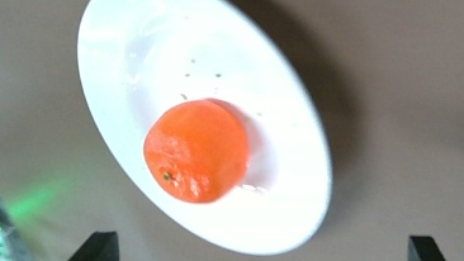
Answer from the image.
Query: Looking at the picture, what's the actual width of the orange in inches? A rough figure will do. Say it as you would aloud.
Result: three inches
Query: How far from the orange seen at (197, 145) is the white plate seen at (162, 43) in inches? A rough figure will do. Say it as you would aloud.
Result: three inches
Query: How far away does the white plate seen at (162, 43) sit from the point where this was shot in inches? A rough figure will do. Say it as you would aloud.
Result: fourteen inches
